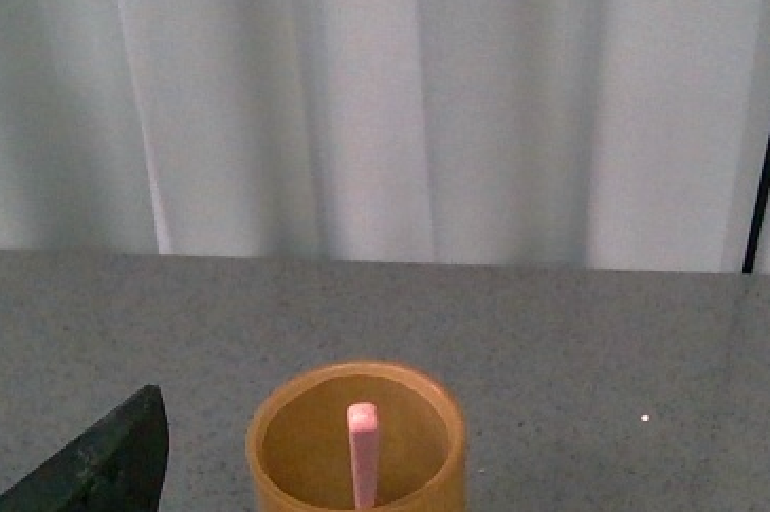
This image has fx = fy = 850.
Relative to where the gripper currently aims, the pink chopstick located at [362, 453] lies 2.6cm left and 9.6cm down.
